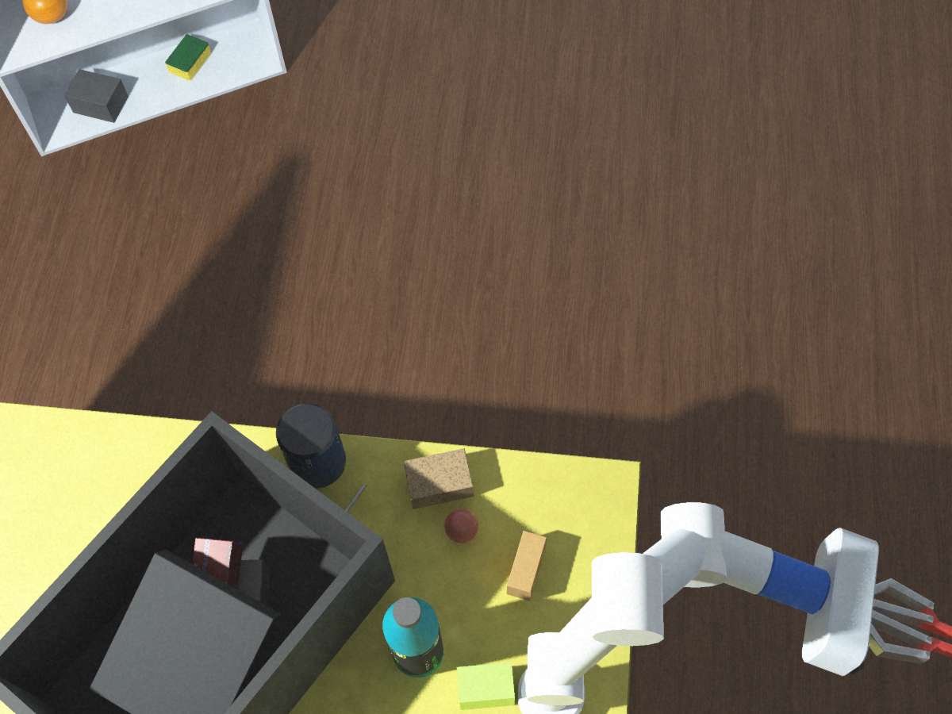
Q1. Depth reading at point (201, 232)?
A1. Roughly 2.54 m

Q2. What is the depth value of the ball located at (461, 526)?
A2. Roughly 1.48 m

Q3. What distance is point (547, 11) from the camera at?
A3. Roughly 2.78 m

